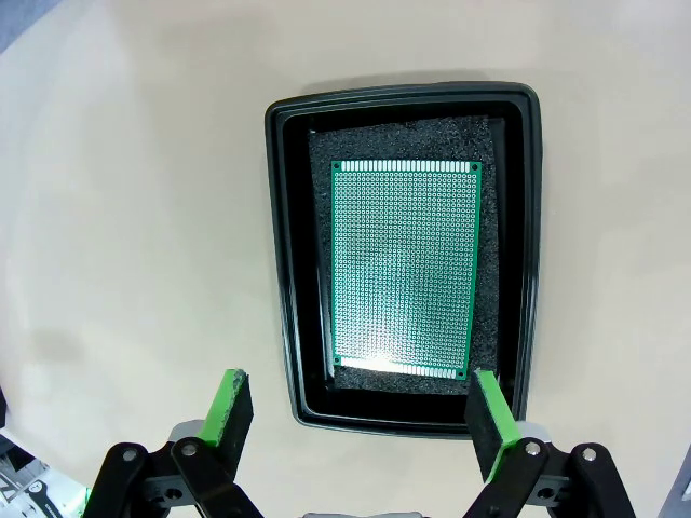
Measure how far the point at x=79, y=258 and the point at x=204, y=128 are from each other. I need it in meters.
They're about 0.181 meters apart.
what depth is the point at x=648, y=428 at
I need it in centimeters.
It's about 19.6 centimeters away.
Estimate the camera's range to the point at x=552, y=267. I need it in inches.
Its depth is about 7.8 inches.
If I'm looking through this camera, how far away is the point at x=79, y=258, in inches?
Close to 11.7 inches.
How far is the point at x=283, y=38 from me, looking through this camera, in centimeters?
Roughly 21.1 centimeters from the viewpoint.
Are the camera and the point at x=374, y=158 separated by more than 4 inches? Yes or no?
yes
